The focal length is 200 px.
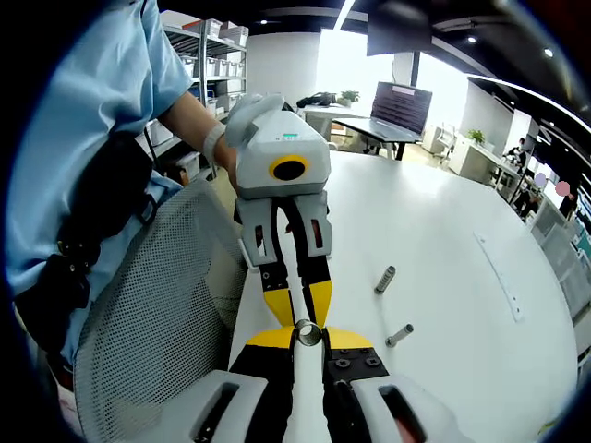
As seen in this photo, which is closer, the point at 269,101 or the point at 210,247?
the point at 269,101

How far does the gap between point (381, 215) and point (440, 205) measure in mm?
248

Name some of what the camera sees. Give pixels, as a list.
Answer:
- grey mesh chair [156,314]
- spring [307,332]

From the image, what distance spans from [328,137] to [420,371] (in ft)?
8.200

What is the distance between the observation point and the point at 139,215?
15.4 centimetres

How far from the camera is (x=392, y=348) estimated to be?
0.219m

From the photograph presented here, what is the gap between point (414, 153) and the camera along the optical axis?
3.227 m

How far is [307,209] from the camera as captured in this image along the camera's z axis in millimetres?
173

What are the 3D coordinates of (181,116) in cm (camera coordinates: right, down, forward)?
(-18.6, -17.8, 20.8)

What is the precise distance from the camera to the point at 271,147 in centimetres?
11.3

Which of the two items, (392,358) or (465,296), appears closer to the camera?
(392,358)

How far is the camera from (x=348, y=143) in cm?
326.5

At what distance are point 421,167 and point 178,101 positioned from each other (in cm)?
88.3

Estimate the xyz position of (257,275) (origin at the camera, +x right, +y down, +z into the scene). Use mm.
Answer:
(-77, 64, 302)

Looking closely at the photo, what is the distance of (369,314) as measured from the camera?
0.854ft

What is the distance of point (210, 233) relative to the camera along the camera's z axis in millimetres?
292

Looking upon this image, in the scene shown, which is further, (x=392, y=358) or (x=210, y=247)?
(x=210, y=247)

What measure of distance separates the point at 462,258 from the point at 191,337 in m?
0.541
